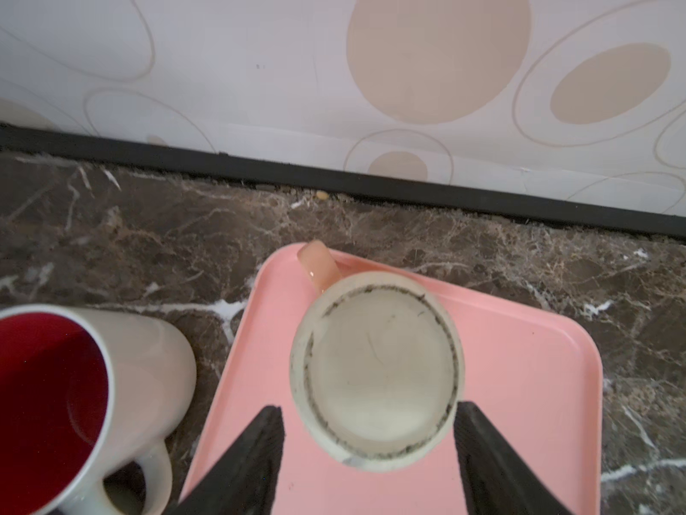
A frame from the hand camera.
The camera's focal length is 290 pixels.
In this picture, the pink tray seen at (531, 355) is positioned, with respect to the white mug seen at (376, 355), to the right.
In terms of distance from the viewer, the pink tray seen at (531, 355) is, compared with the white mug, farther.
